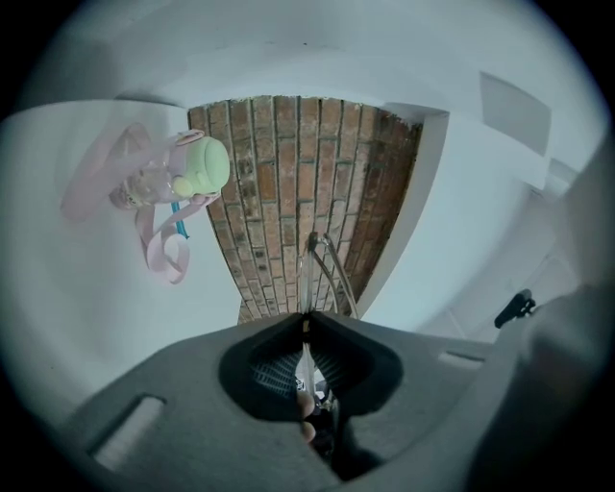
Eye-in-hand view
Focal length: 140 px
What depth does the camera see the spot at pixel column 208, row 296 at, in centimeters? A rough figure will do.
40 cm
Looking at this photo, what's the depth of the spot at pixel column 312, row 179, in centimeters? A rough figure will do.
43 cm
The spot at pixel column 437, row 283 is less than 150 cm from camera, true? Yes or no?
yes
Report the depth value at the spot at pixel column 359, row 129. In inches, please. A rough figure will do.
14 in
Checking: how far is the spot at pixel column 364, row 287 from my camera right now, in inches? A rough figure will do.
35 in
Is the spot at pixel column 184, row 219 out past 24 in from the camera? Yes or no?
no
